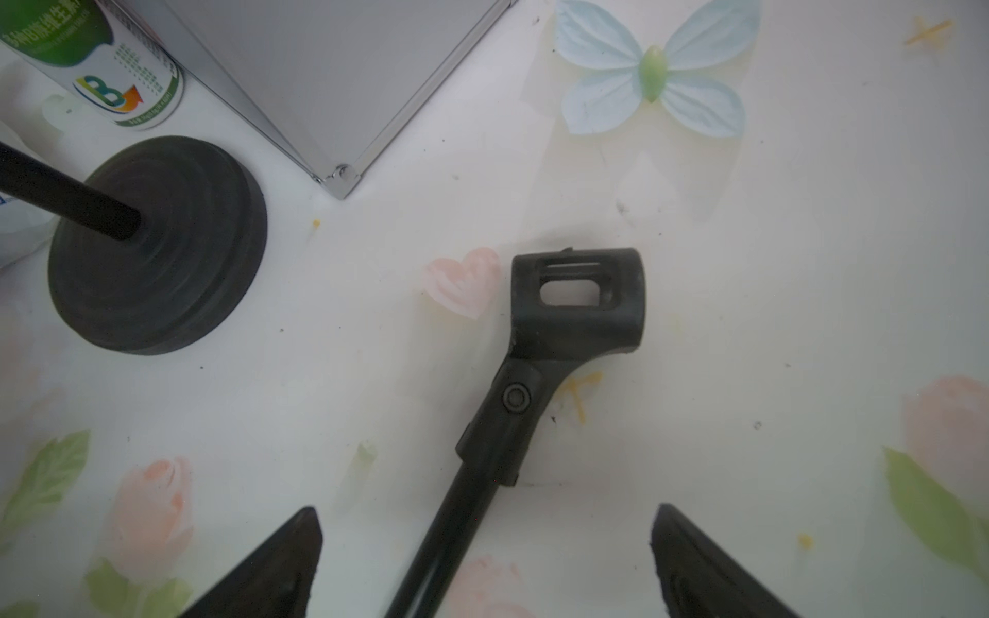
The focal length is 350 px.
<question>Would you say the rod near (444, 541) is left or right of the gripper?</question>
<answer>left</answer>
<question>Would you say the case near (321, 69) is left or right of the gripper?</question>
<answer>left</answer>
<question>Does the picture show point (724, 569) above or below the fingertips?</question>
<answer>below</answer>
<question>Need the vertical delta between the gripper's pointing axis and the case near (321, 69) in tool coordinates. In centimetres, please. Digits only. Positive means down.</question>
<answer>-11.2</answer>
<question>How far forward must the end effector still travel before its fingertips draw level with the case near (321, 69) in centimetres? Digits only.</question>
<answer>10.9</answer>
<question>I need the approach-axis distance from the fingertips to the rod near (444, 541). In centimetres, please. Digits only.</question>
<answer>1.7</answer>
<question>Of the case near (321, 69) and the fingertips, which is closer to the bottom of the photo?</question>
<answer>the fingertips</answer>
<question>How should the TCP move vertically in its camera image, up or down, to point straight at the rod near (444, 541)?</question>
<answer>down</answer>
